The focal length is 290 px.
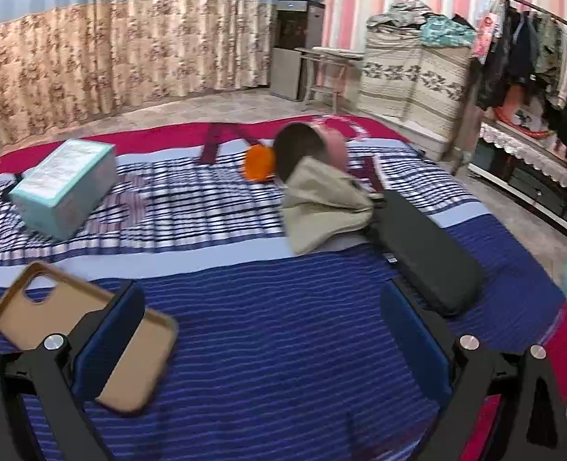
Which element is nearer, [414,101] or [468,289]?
[468,289]

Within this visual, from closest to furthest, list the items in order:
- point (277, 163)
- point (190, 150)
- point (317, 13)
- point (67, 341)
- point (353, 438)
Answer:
point (67, 341)
point (353, 438)
point (277, 163)
point (190, 150)
point (317, 13)

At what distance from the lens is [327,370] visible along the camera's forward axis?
0.167 m

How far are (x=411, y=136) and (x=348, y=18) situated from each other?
134.3 cm

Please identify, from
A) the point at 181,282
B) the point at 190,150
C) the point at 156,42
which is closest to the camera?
the point at 181,282

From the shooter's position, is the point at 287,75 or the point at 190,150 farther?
the point at 287,75

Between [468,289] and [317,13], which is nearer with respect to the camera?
[468,289]

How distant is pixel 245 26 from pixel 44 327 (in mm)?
2887

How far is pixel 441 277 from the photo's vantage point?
221mm

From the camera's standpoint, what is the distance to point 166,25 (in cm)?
176.6

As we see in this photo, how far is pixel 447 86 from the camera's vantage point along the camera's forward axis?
1.510 metres

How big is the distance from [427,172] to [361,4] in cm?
254.5

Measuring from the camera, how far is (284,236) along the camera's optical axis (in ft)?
0.860

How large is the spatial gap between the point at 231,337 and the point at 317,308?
65 millimetres

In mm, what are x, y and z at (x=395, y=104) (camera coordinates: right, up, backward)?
(818, 870, -1807)

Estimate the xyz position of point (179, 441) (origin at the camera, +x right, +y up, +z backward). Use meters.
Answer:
(-0.053, -0.117, -0.118)

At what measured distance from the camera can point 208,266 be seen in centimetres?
22.5

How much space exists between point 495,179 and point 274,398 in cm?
212.6

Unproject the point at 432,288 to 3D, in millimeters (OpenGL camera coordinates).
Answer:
(123, -50, -212)

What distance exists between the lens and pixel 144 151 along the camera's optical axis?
32.7cm

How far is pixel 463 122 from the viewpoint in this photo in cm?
175.0

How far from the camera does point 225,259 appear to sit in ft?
0.768

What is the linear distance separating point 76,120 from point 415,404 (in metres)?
2.433
